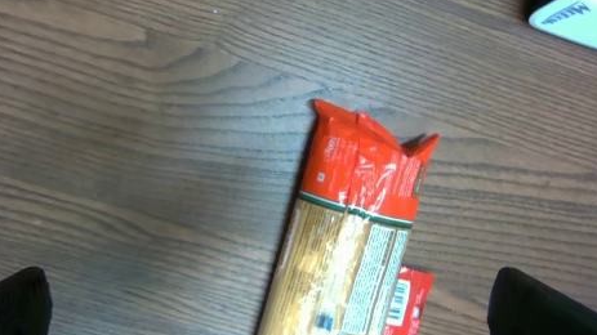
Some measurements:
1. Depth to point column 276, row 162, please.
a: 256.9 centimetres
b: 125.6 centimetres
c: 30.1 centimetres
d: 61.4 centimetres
c
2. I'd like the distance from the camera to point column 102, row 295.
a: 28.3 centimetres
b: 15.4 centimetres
a
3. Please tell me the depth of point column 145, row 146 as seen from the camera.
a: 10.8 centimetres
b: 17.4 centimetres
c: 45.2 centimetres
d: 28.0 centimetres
d
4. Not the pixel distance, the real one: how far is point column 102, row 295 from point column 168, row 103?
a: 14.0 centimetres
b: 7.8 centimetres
a
